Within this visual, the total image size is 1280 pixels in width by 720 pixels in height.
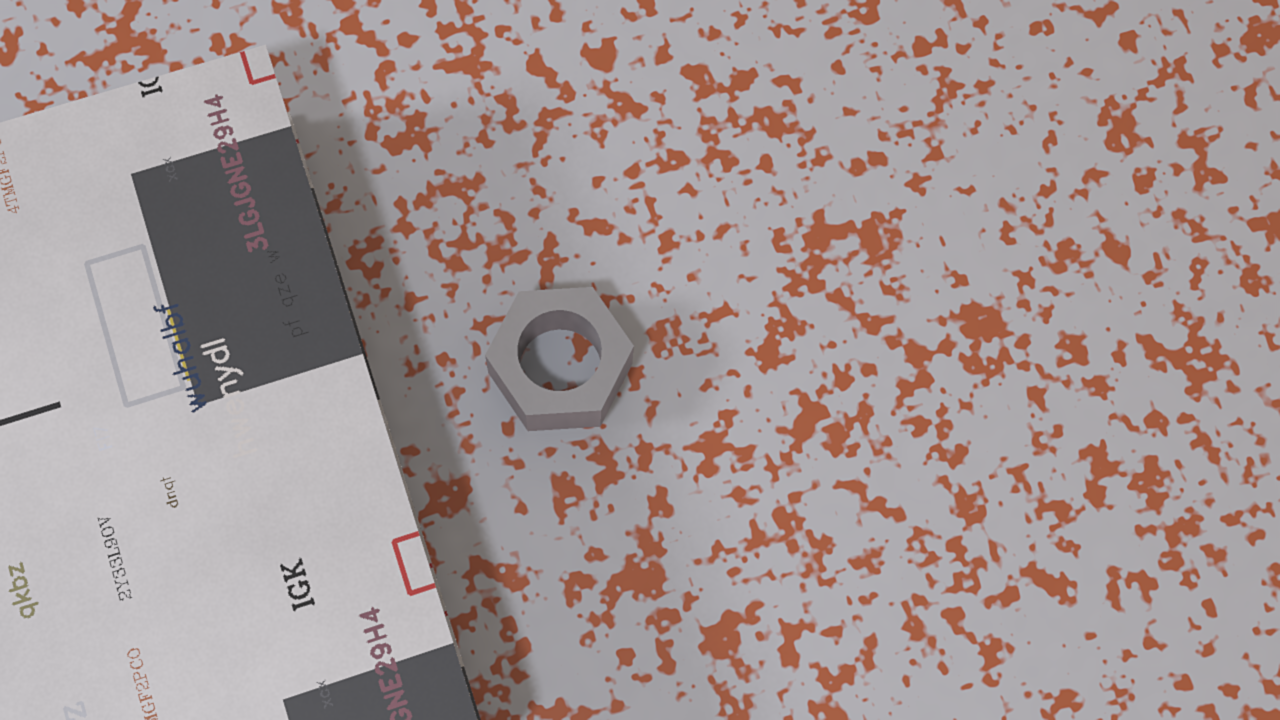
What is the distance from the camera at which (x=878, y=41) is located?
17.01 inches

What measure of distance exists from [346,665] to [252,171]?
97mm

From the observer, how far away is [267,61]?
0.39 m

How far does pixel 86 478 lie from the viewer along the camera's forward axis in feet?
1.20

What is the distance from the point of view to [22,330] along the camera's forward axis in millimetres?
372

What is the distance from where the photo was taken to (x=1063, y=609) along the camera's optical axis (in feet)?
1.31

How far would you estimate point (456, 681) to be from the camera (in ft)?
1.17

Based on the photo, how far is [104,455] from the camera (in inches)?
14.42

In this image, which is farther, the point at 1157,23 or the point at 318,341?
the point at 1157,23

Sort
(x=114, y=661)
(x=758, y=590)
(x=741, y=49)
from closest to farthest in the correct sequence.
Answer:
(x=114, y=661) < (x=758, y=590) < (x=741, y=49)

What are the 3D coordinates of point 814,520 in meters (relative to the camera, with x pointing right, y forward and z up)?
(0.035, 0.403, -0.032)

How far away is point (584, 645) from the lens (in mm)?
395

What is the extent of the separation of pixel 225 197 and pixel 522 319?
0.06m

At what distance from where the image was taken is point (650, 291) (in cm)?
41.5

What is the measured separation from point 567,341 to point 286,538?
0.08 meters

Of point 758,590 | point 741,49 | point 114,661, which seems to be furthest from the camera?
point 741,49

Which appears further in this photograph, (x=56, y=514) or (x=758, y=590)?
(x=758, y=590)

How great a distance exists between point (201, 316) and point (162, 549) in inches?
1.75

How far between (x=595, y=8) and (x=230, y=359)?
11.8 centimetres

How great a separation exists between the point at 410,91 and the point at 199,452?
100mm

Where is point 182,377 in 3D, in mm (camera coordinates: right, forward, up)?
(-85, 371, -3)

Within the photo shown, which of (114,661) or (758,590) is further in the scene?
(758,590)

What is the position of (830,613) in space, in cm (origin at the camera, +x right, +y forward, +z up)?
(3.8, 39.8, -5.0)
